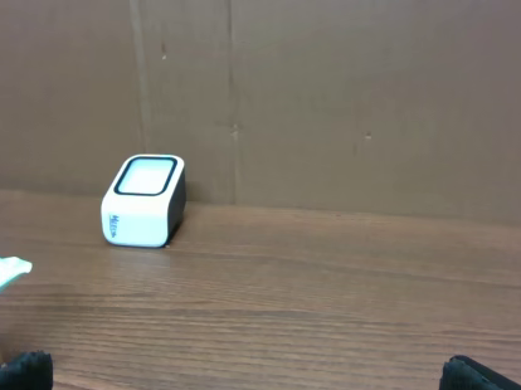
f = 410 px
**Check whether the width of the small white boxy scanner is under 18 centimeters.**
yes

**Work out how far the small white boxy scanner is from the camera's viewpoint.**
52.0 centimeters

